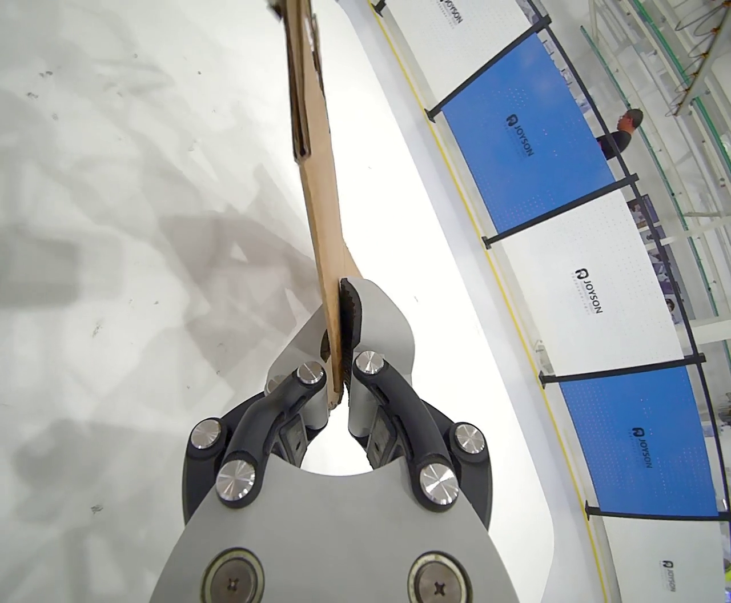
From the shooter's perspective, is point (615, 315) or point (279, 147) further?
point (615, 315)

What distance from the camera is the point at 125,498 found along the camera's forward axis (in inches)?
4.85

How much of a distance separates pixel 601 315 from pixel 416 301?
8.332 ft

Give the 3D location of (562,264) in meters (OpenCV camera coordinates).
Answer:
(1.756, -0.231, 2.079)

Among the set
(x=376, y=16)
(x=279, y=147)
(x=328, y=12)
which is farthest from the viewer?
(x=376, y=16)

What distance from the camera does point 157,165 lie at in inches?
7.07

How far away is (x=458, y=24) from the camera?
2208 millimetres

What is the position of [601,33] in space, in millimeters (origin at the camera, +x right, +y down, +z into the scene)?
(3576, -3586, 3149)

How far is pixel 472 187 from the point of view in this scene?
2.45m

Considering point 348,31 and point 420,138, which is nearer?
point 348,31

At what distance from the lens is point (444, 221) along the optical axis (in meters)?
1.95

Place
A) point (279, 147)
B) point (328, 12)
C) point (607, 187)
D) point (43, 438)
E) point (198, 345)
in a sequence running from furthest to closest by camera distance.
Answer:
point (607, 187), point (328, 12), point (279, 147), point (198, 345), point (43, 438)

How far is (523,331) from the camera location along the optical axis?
2.35 metres

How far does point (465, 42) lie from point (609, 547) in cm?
490.8

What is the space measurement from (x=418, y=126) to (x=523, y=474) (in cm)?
251.9

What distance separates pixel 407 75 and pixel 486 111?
0.86 meters

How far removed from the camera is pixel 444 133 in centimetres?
252.3

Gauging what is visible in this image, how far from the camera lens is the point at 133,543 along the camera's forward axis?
0.391ft

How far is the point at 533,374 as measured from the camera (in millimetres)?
2211

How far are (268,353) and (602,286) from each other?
8.766 feet

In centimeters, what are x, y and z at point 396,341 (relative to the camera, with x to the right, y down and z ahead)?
(1.7, 1.7, 9.6)

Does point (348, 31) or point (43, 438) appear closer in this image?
point (43, 438)

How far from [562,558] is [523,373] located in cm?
137.1
